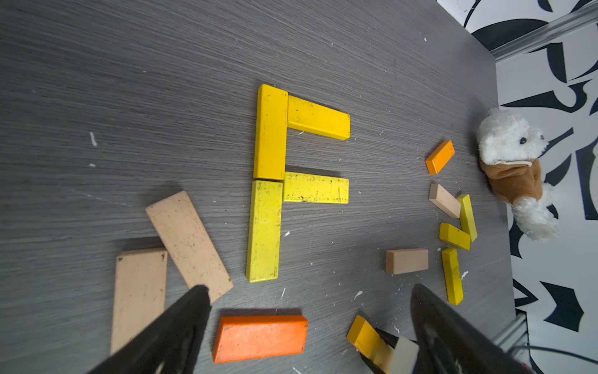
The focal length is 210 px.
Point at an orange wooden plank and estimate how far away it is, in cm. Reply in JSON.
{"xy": [258, 337], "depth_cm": 19.0}
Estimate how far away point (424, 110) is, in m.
0.400
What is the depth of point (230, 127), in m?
0.206
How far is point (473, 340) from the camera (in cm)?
6.3
